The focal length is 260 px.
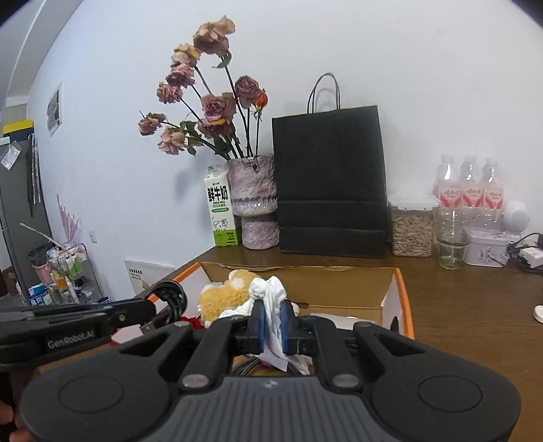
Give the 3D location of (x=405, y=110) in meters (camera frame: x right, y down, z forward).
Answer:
(0.322, -0.276, 0.521)

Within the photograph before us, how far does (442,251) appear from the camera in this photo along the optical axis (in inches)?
17.74

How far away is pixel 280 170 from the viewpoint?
0.60 m

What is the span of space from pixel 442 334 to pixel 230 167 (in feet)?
1.90

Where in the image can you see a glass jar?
[452, 237]

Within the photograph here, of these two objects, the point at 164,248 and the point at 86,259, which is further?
the point at 86,259

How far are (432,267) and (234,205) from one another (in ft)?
1.64

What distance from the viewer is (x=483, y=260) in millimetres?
403

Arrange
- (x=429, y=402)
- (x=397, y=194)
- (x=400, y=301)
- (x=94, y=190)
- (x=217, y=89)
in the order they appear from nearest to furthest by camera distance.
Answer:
(x=429, y=402)
(x=400, y=301)
(x=397, y=194)
(x=217, y=89)
(x=94, y=190)

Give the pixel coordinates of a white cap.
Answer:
(541, 313)

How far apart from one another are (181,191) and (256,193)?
40.9 cm

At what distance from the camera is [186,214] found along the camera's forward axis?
0.93 metres

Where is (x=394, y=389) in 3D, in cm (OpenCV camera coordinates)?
(2.9, 3.8, 4.5)

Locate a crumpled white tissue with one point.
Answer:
(270, 296)

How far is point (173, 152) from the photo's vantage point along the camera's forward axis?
585 millimetres

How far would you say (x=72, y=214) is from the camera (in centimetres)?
147.2

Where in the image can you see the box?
(399, 289)

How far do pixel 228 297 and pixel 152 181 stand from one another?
816 mm

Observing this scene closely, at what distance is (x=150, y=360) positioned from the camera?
0.188 feet

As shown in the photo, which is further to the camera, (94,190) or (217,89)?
(94,190)

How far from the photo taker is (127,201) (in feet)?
3.57
